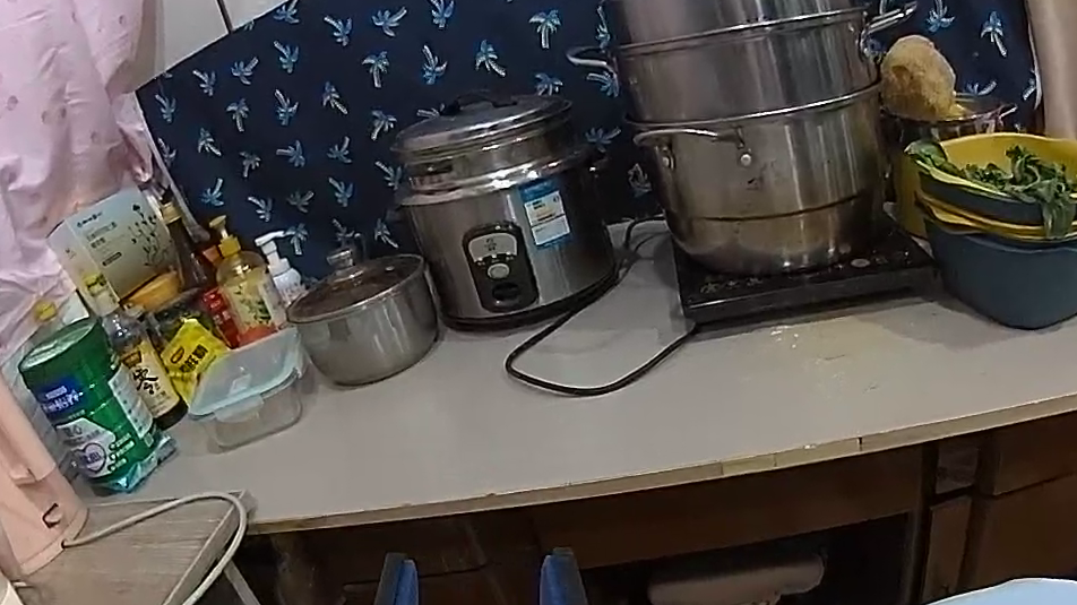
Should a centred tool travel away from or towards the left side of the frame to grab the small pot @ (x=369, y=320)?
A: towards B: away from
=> A
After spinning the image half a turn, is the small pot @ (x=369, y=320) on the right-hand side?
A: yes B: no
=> A
